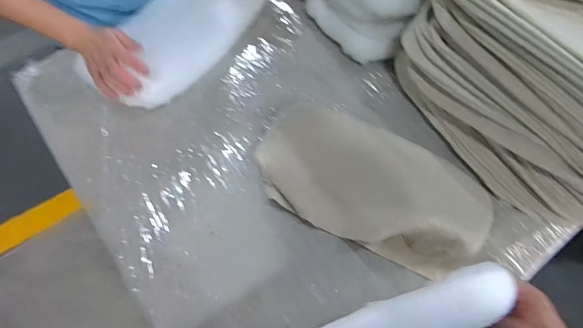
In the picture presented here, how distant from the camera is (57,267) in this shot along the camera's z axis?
143.7 centimetres

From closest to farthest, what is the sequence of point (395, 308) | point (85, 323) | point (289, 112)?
point (395, 308) < point (289, 112) < point (85, 323)

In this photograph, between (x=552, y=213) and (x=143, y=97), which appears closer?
(x=552, y=213)

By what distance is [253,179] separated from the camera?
2.621 feet

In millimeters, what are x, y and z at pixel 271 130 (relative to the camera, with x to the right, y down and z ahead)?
(-42, -70, 853)

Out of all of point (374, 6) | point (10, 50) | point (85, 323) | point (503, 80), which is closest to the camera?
point (503, 80)

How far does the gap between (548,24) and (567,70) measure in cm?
11.5

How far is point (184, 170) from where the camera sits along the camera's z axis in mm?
804

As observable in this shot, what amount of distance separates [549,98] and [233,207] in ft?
1.791

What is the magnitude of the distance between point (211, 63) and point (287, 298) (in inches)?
22.46

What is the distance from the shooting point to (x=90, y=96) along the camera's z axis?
85.8 cm

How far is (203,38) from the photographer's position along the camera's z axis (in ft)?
3.202

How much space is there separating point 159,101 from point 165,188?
0.194 metres

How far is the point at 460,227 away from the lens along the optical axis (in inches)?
27.83

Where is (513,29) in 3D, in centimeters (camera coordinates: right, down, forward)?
(32.2, -19.6, 58.9)

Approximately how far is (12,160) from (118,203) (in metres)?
1.860

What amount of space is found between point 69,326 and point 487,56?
57.95 inches

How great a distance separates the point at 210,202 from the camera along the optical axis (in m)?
0.772

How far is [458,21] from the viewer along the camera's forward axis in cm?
66.2

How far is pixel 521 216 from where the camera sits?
2.508 feet

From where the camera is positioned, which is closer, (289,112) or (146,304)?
(146,304)

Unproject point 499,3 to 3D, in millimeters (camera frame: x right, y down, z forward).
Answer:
(302, -233, 588)

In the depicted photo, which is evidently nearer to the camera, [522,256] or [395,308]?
[395,308]
